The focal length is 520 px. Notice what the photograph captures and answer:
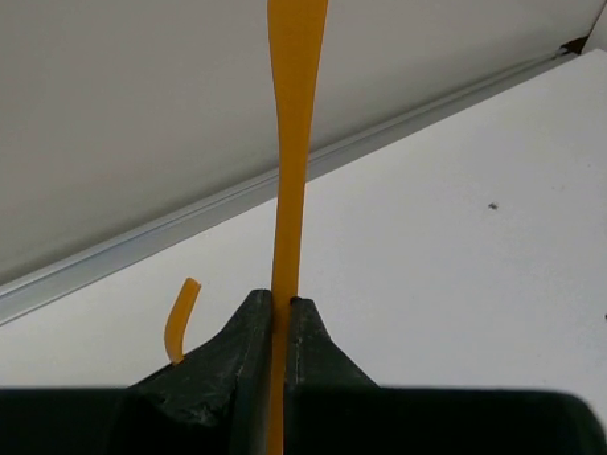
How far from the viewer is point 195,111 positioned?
0.492m

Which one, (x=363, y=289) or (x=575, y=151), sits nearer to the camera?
(x=363, y=289)

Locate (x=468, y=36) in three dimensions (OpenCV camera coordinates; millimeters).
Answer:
(222, -256, 708)

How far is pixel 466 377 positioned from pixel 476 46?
50.5cm

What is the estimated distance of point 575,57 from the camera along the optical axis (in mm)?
912

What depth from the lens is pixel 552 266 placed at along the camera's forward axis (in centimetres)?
52.1

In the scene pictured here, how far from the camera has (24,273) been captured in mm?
474

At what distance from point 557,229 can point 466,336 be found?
0.199 meters

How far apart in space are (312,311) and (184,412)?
2.64 inches

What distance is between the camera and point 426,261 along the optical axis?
0.508 metres

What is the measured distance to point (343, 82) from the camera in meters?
0.602

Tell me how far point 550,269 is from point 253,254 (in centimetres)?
29.7

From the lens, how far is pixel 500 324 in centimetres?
46.1

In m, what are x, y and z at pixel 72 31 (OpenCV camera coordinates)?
(-0.165, -0.140, 0.375)

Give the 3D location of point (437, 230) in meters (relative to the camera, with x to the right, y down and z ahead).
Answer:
(0.139, 0.004, 0.541)

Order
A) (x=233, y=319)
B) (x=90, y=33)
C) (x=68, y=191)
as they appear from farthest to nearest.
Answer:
(x=68, y=191) → (x=90, y=33) → (x=233, y=319)

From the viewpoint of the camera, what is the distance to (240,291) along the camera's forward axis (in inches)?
18.07

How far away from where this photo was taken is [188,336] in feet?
1.377

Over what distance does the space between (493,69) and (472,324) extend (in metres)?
0.501

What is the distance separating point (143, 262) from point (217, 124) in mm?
154

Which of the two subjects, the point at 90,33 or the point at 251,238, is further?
the point at 251,238

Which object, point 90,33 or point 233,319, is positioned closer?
point 233,319

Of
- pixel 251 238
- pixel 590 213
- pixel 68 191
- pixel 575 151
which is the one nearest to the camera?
pixel 68 191
